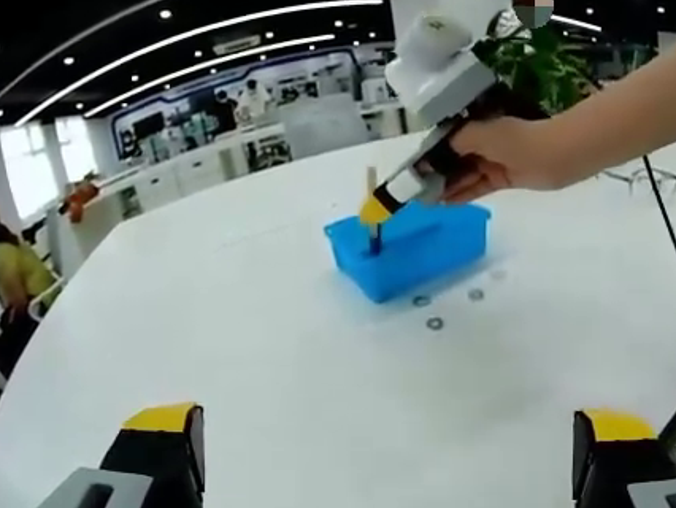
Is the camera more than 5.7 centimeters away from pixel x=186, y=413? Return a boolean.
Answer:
true
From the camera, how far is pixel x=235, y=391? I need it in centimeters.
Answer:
27.1 centimeters
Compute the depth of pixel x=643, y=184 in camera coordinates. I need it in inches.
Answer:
17.2 inches
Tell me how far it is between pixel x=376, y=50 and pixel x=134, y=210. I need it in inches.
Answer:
165.2 inches
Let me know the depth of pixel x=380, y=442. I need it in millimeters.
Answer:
201 millimeters
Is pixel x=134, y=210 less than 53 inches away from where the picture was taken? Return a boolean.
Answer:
false
